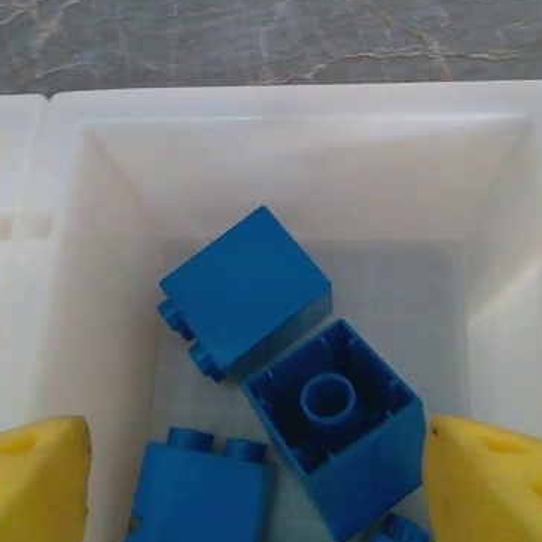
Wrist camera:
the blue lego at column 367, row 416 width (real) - 3.4 centimeters
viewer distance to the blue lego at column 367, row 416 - 14.5 centimeters
